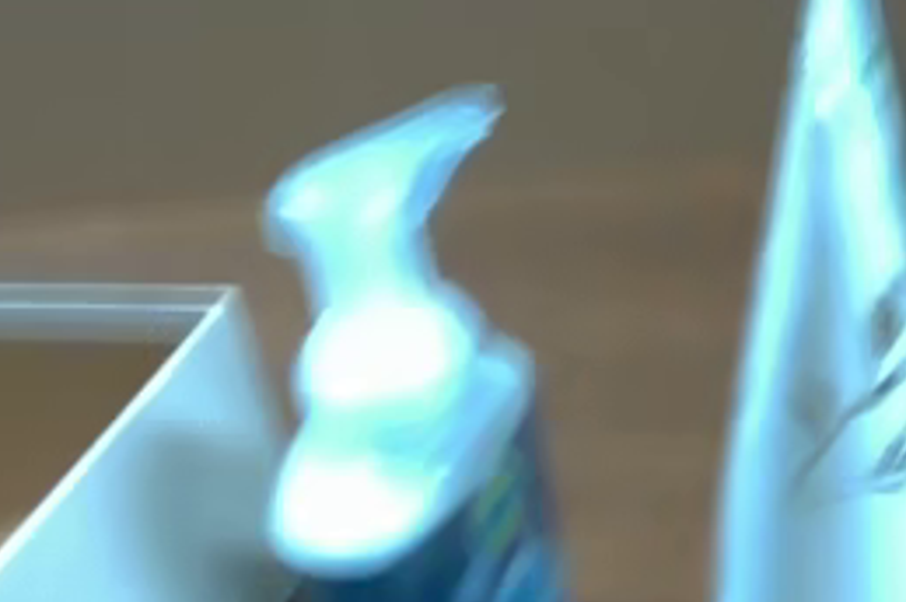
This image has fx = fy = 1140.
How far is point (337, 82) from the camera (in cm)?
62.5
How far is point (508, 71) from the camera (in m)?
0.601
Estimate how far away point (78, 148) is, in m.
0.684
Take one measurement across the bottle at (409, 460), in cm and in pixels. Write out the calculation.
Actual size ≈ 6.4 cm
Opposite edges: (278, 481), (540, 440)
Size in the image = √((540 − 278)² + (481 − 440)²) = 265 px
